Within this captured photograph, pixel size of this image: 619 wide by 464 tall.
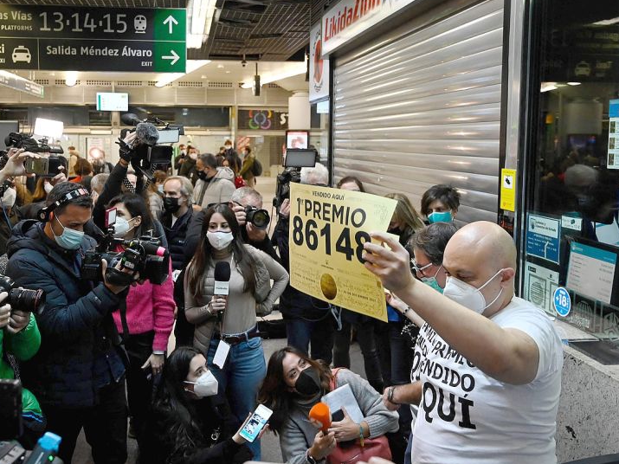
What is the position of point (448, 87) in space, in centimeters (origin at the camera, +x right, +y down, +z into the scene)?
(105, -110, 536)

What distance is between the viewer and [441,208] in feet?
15.5

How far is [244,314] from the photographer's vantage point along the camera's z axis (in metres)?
4.13

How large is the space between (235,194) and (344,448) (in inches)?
92.9

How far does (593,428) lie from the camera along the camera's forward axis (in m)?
3.19

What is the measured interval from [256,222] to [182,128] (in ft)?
5.00

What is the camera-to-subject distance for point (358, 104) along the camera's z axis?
318 inches

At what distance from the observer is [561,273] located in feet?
12.7

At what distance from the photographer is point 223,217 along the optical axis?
412 centimetres

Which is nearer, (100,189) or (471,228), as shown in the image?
(471,228)

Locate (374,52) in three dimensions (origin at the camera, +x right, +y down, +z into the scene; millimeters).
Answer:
(674, -1864, 7365)

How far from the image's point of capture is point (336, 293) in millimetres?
2691

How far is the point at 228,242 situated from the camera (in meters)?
4.13

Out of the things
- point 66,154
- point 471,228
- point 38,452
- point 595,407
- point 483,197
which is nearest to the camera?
point 38,452

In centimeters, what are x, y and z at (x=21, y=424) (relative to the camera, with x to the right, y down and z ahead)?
(-63, 42, 155)

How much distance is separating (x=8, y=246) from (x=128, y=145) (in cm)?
142

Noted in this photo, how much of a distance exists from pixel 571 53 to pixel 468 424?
2739 millimetres

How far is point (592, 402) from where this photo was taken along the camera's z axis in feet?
10.6

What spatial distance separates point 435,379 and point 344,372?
1.41 metres

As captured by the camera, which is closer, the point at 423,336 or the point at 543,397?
the point at 543,397

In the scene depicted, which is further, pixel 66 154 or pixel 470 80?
pixel 66 154

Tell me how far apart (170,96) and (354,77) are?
17.3 meters

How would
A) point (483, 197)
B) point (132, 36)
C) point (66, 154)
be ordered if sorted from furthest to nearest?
point (66, 154) > point (132, 36) > point (483, 197)
